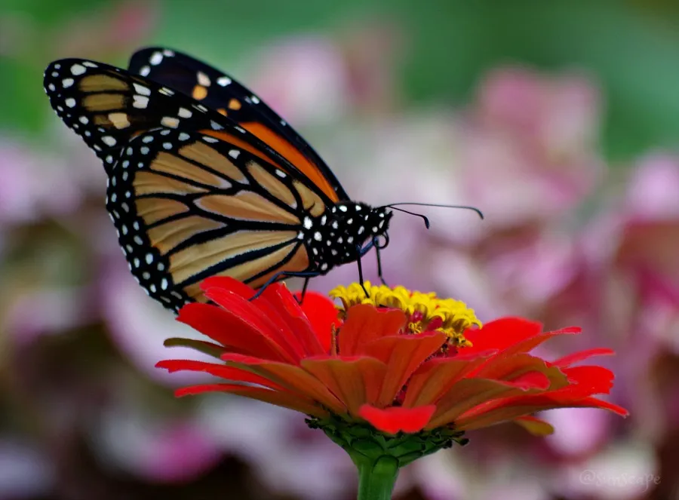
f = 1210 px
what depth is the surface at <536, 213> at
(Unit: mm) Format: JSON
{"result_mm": 301}

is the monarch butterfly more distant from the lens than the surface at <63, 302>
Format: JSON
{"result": false}

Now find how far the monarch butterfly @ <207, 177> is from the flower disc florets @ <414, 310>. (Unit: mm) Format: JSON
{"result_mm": 53}

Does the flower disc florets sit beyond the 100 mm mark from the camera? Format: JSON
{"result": true}

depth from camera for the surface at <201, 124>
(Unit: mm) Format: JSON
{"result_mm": 195}

